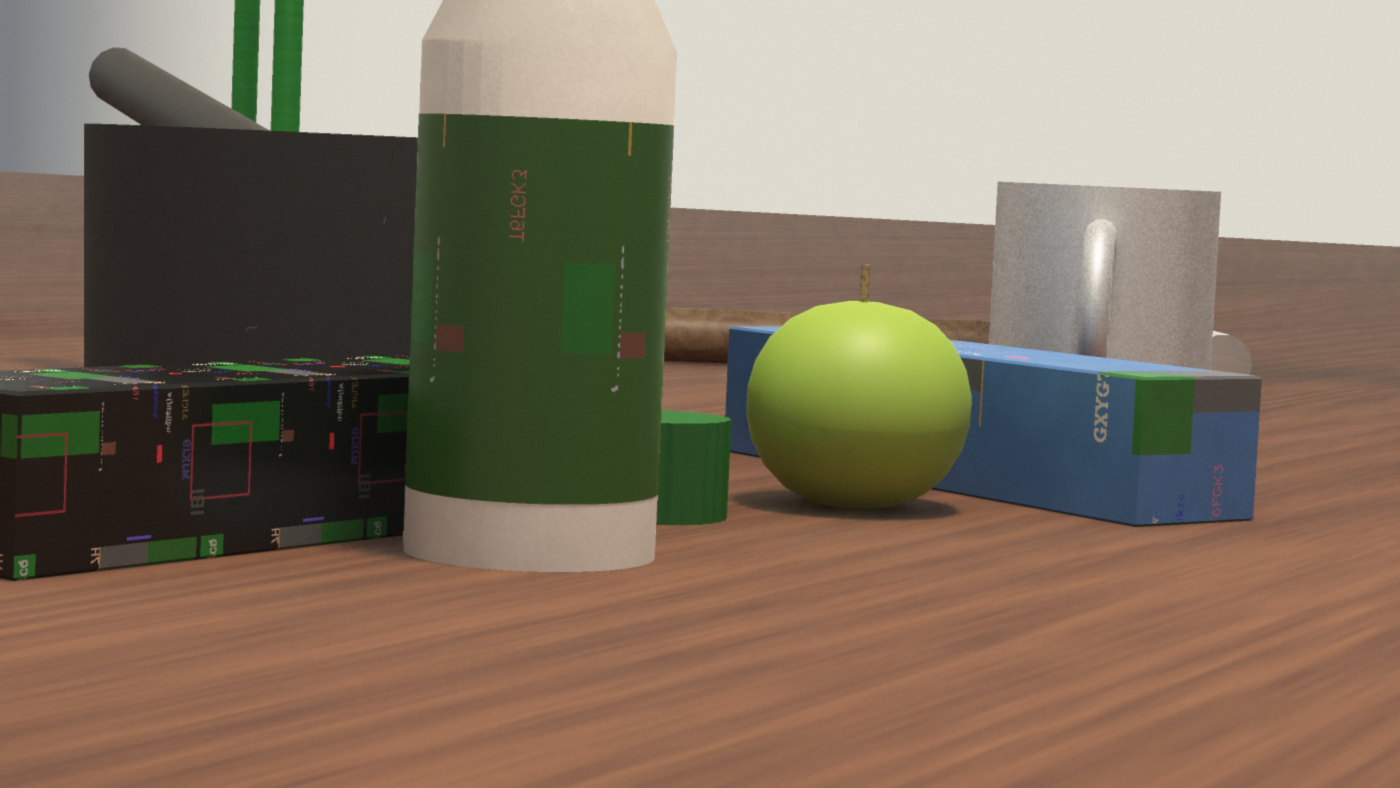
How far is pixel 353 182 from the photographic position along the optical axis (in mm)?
751

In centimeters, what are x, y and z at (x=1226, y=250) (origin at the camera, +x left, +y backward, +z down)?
(-81.1, -425.4, -22.1)

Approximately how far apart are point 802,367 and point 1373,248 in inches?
174.64

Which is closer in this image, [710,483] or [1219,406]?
[710,483]

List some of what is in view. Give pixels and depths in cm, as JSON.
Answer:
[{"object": "box", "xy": [197, 460], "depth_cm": 60.0}]

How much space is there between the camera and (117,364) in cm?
78.6

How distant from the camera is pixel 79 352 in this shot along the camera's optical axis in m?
1.18

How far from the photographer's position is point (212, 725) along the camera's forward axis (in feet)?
1.42

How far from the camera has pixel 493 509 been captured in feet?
1.99

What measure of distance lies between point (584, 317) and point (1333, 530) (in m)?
0.25

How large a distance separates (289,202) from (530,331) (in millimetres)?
171

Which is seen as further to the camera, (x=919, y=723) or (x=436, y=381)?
(x=436, y=381)

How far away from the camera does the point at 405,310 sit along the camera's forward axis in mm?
757

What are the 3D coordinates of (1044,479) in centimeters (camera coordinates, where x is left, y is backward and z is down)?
(-9.5, -76.4, 2.4)

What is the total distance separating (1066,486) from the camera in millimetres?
757

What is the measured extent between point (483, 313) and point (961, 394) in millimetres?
175

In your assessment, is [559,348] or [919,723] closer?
[919,723]

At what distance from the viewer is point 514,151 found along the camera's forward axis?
601 millimetres
